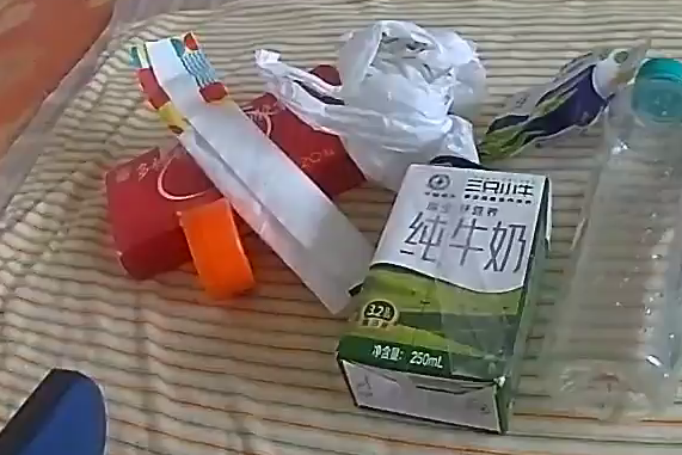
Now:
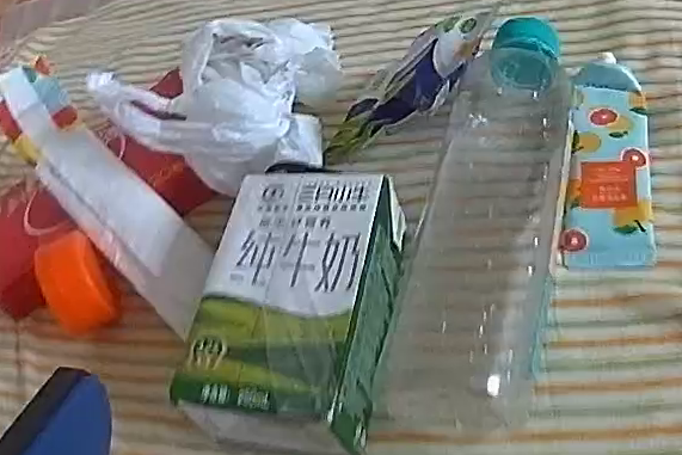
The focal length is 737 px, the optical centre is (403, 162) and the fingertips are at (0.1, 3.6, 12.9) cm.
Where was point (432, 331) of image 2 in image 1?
[588, 317]
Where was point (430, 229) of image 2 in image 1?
[589, 231]
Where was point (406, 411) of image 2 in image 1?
[562, 389]
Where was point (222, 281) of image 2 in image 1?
[392, 254]
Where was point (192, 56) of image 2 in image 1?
[357, 51]
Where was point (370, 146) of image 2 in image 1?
[518, 156]
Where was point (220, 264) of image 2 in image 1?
[389, 239]
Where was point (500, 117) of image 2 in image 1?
[642, 144]
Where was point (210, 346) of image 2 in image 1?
[382, 311]
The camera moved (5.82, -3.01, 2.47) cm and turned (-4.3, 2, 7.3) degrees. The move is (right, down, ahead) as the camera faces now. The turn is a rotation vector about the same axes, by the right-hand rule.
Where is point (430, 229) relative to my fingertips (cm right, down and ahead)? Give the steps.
Match in image 1: (589, 231)
Lens distortion: small
With the camera's turn undone = (589, 231) rotated by (4.3, -2, -7.3) degrees = (565, 153)
Disparity in x = 565 − 430 = 135 px
Pixels from centre = 565 − 403 = 162 px
Depth = (focal length × move right − pixels from centre × move ahead) ÷ disparity = (737 × 5.82 − 162 × 2.47) ÷ 135 = (4289.34 − 400.14) ÷ 135 = 3889.2 ÷ 135 = 28.8 cm
Right of the camera = (x − centre x) × depth ÷ focal length = (430 − 403) × 28.8 ÷ 737 = 1.1 cm
Down from the camera = (y − centre y) × depth ÷ focal length = (229 − 162) × 28.8 ÷ 737 = 2.6 cm
Offset = (right, down, depth) − fingertips = (1.1, 2.6, 28.8) − (0.1, 3.6, 12.9) = (1.0, -1.0, 15.9) cm
Between the fingers? no
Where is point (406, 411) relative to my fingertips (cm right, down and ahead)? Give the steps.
Match in image 1: (562, 389)
Lens distortion: large, but it mostly cancels out here
With the camera's turn undone = (562, 389) rotated by (4.3, -2, -7.3) degrees = (556, 309)
Disparity in x = 556 − 406 = 150 px
Pixels from centre = 556 − 403 = 153 px
Depth = (focal length × move right − pixels from centre × move ahead) ÷ disparity = (737 × 5.82 − 153 × 2.47) ÷ 150 = (4289.34 − 377.91) ÷ 150 = 3911.43 ÷ 150 = 26.1 cm
Right of the camera ≈ 0.1 cm
Down from the camera ≈ 9.2 cm
Offset = (right, down, depth) − fingertips = (0.1, 9.2, 26.1) − (0.1, 3.6, 12.9) = (0.0, 5.6, 13.2) cm
Between the fingers? no
